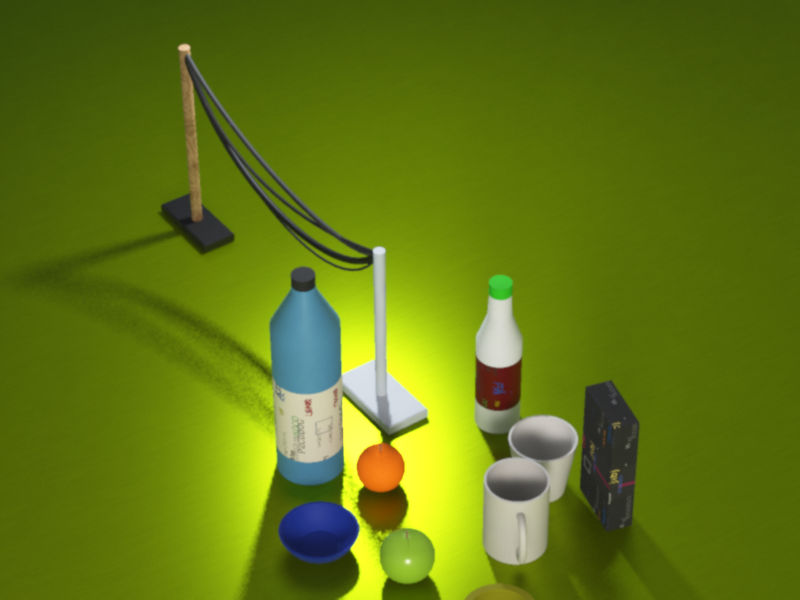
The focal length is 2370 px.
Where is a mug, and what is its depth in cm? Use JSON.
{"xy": [516, 510], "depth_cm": 286.5}
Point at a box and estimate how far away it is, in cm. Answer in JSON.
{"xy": [609, 455], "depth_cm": 289.0}
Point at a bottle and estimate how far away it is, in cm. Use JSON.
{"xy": [498, 362], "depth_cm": 303.1}
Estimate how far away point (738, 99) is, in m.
3.705
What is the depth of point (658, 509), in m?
2.997
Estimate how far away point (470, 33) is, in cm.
385.6
